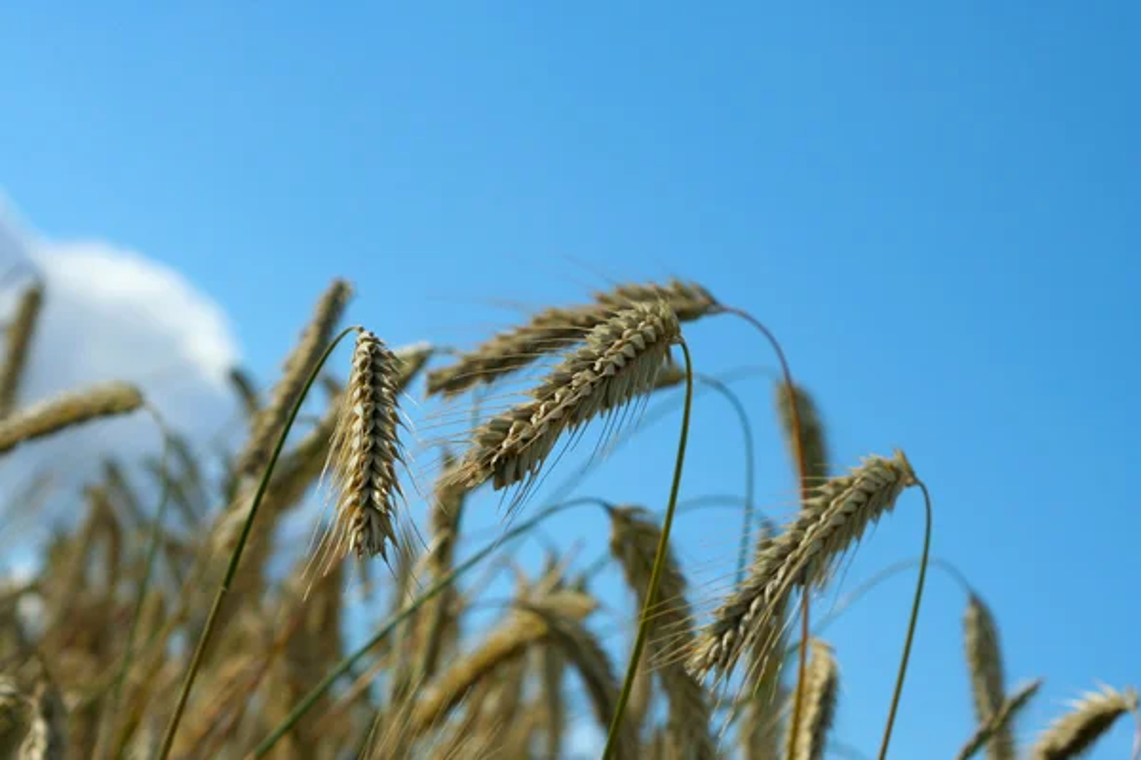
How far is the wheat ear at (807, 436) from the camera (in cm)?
317.4
